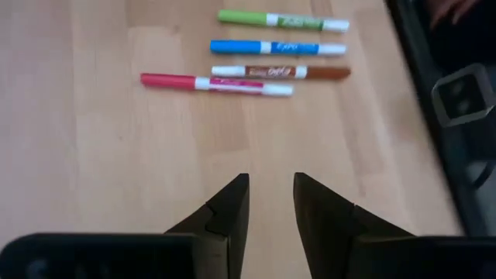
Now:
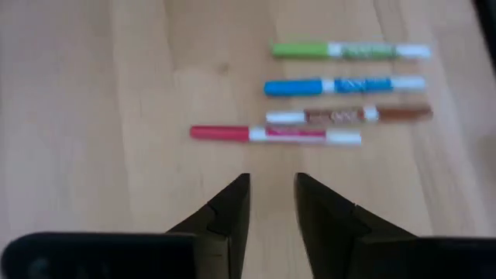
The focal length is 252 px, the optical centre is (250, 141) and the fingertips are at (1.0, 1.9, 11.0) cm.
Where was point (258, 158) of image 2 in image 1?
[203, 104]
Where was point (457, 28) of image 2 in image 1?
[372, 9]
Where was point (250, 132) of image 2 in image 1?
[196, 81]
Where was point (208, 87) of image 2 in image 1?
[159, 44]
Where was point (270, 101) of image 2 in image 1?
[216, 57]
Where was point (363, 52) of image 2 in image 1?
[296, 21]
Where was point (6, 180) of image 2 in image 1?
out of view
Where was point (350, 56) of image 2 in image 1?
[285, 25]
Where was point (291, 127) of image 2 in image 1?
[233, 79]
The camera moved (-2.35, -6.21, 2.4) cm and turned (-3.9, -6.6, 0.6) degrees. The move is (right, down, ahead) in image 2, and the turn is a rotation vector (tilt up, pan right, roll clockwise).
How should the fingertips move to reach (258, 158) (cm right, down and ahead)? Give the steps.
Match in image 1: (203, 104)
Lens distortion: small
With the camera's turn undone = (203, 104) rotated by (3.9, 6.6, -0.6) degrees = (232, 87)
Parallax in y = 87 - 158 = -71 px
Pixels from centre = 87 - 141 = -54 px
Depth = (focal length · move down - pixels from centre · move ahead) / parallax = (252 · (-6.21) - (-54) · 2.4) / (-71) = (-1564.92 - (-129.6)) / (-71) = -1435.32 / (-71) = 20.2 cm
Right of the camera = (x - centre x) · depth / focal length = (258 - 250) · 20.2 / 252 = 0.6 cm
Down from the camera = (y - centre y) · depth / focal length = (158 - 141) · 20.2 / 252 = 1.4 cm
Offset = (right, down, depth) - fingertips = (0.6, 1.4, 20.2) - (1.0, 1.9, 11.0) = (-0.4, -0.5, 9.2) cm
Would closing now pinch that exact spot? no
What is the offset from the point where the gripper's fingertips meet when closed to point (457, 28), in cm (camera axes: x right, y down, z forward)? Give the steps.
Match in image 1: (372, 9)
Lens distortion: small
With the camera's turn undone = (372, 9) rotated by (3.9, 6.6, -0.6) degrees = (415, -25)
Parallax in y = -25 - 28 = -53 px
Pixels from centre = -25 - 141 = -166 px
Depth = (focal length · move down - pixels from centre · move ahead) / parallax = (252 · (-6.21) - (-166) · 2.4) / (-53) = (-1564.92 - (-398.4)) / (-53) = -1166.52 / (-53) = 22.0 cm
Right of the camera ≈ 18.4 cm
Down from the camera ≈ -10.0 cm
Offset = (right, down, depth) - fingertips = (18.4, -10.0, 22.0) - (1.0, 1.9, 11.0) = (17.4, -11.9, 11.0) cm
Would closing now pinch that exact spot? no
